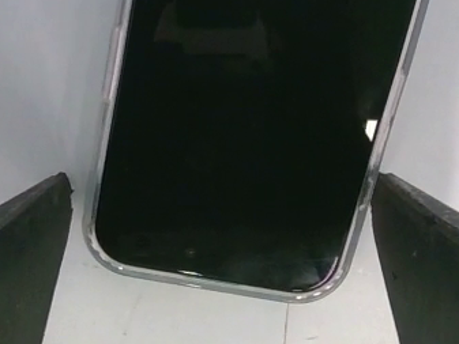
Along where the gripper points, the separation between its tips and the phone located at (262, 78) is 0.017 meters.
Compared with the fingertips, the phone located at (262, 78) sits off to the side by 0.012 meters to the right.
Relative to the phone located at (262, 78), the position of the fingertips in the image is lower.
